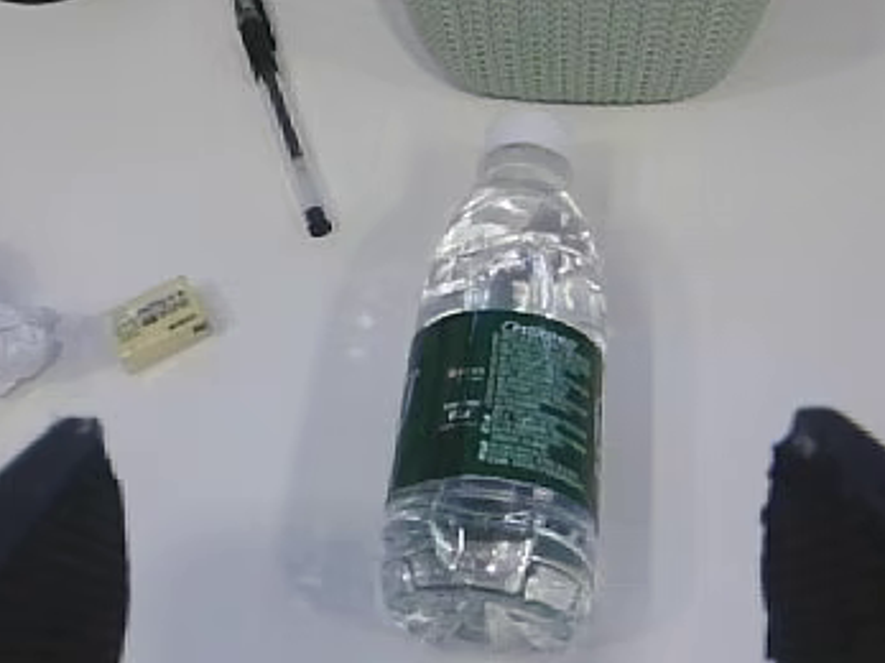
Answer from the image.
Would you mind estimating how wide the small yellow eraser is? Answer in a sentence. -> The small yellow eraser measures 0.031 metres across.
